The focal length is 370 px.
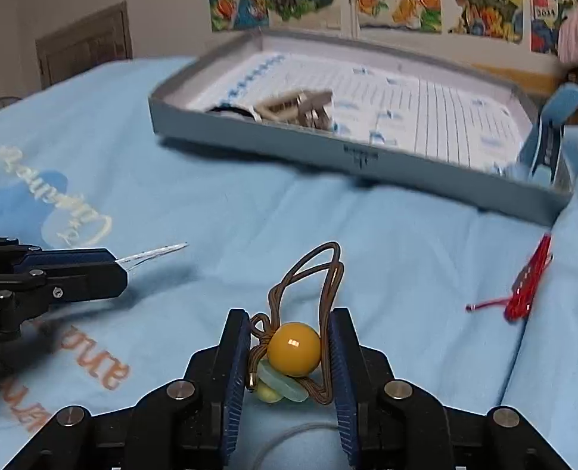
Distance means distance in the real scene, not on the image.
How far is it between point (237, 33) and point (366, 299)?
1279 mm

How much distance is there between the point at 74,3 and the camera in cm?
140.5

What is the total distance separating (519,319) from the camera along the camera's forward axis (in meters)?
0.139

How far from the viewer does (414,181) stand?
0.244 metres

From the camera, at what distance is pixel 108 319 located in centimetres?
15.7

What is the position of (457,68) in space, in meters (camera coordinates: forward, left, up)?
(0.393, -0.212, 0.207)

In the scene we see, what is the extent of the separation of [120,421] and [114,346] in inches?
3.29

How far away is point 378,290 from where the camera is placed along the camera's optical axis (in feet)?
0.578

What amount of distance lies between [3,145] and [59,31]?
1.940 meters

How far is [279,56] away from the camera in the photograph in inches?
17.05

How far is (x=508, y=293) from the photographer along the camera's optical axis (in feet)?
0.520

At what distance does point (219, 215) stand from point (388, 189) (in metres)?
0.119

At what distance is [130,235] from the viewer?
0.730 ft

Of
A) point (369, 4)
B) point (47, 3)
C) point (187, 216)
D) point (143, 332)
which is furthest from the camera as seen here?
point (47, 3)

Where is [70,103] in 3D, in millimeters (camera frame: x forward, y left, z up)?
(340, 246, 147)

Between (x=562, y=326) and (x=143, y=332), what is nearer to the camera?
(x=562, y=326)

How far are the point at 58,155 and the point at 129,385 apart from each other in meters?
0.253

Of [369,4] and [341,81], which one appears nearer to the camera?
[341,81]

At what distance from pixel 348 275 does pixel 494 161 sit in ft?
0.632

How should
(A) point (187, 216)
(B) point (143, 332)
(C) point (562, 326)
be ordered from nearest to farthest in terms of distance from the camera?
(C) point (562, 326) → (B) point (143, 332) → (A) point (187, 216)

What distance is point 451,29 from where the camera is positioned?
2.914ft

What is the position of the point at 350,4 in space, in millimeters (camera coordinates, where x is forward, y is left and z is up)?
(976, -196, 718)

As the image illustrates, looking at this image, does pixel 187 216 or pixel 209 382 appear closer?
pixel 209 382
